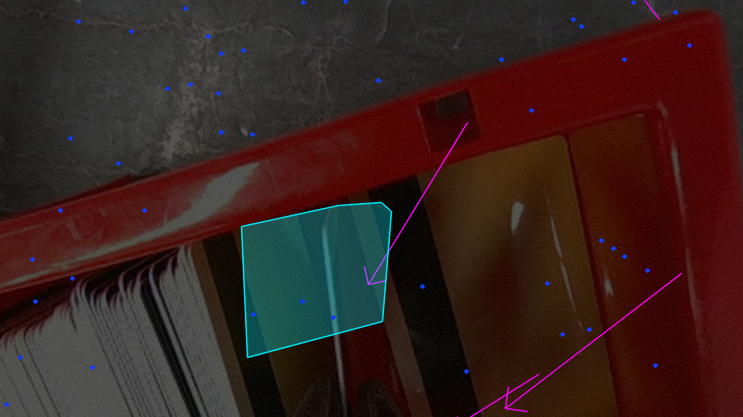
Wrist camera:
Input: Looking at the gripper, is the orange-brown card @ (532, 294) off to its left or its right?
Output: right
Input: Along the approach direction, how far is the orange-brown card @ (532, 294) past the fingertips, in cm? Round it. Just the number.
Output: 3
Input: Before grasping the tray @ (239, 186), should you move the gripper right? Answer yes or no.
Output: No.
